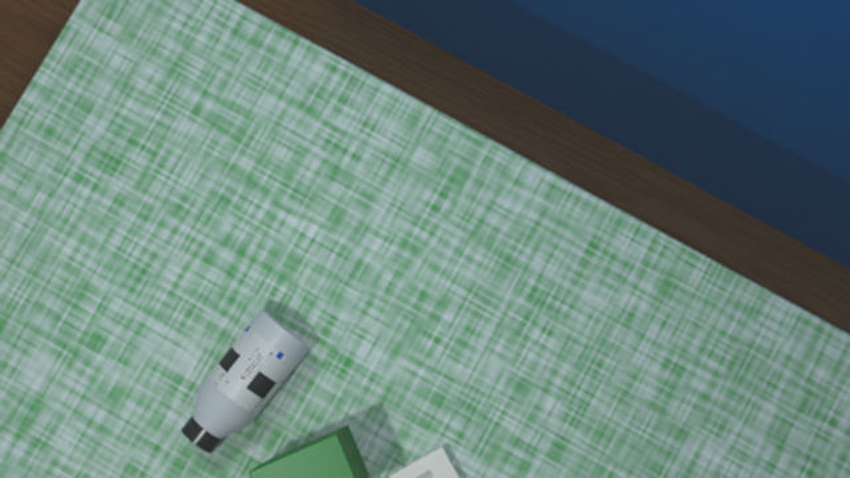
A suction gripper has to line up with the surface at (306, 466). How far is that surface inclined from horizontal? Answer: 0 degrees
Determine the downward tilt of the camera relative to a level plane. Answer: 83 degrees
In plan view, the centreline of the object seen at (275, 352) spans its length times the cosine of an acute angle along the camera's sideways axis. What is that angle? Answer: 52 degrees
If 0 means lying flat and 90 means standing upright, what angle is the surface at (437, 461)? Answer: 0 degrees
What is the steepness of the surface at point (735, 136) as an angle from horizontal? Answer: 90 degrees
